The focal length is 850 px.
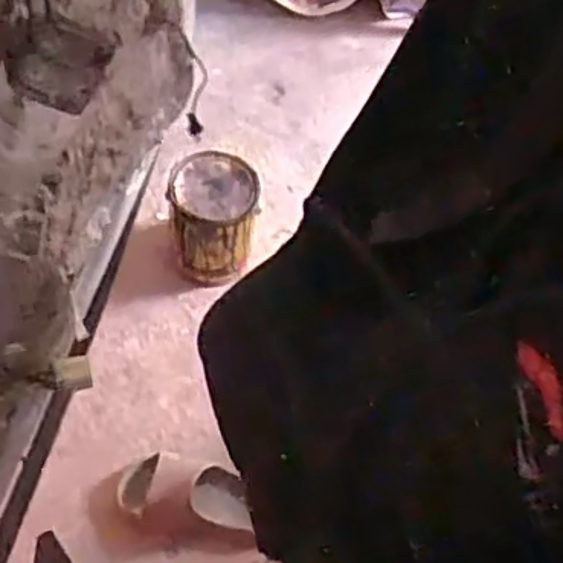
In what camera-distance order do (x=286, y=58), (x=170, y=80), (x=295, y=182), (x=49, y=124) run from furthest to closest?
(x=286, y=58)
(x=295, y=182)
(x=170, y=80)
(x=49, y=124)

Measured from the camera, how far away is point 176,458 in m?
1.49

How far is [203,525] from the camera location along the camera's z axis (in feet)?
4.73

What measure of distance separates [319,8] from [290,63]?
0.21 metres

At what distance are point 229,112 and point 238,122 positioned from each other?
4.2 centimetres

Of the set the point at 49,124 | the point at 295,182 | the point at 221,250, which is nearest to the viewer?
the point at 49,124

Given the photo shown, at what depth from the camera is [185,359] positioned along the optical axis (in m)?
1.59

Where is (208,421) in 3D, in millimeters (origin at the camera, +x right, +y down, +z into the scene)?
(-130, 246, 1522)

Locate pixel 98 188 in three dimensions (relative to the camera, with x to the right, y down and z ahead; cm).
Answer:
(-16.8, -8.5, 77.1)

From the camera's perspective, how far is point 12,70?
513mm

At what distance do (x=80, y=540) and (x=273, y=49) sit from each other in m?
1.17

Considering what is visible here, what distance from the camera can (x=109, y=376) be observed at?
5.183 feet

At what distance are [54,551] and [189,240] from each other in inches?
22.28

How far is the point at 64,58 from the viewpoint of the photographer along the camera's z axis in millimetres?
532

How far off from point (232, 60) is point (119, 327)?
72.2 cm

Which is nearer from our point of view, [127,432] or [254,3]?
[127,432]

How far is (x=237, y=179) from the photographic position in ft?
5.06

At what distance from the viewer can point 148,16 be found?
76.6 centimetres

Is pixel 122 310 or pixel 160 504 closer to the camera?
pixel 160 504

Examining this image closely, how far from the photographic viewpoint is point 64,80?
529 mm

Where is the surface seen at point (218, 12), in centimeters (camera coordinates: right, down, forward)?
(-15.1, -65.1, 202.3)

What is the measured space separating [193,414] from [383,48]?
3.251 ft

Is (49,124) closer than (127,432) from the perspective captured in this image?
Yes
